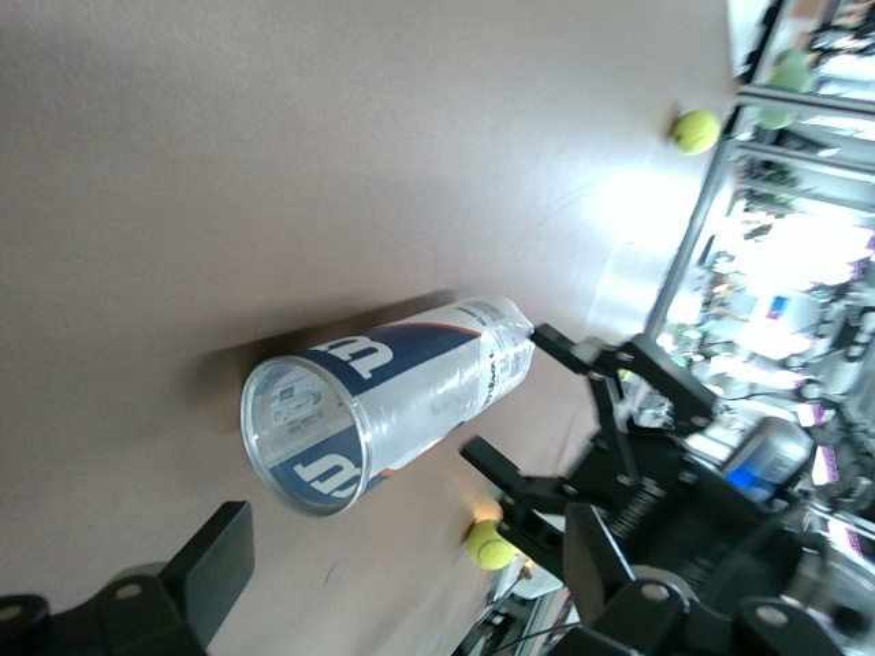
In which direction and by how much should the end effector translate sideways to align with the tennis can at (x=390, y=399)? left: 0.013 m
Up or down, and how much, to bring the fingers in line with the tennis can at (x=390, y=399) in the wrist camera picture? up: 0.027 m
how much further forward from fingertips to the tennis can at (x=390, y=399) 0.074 m
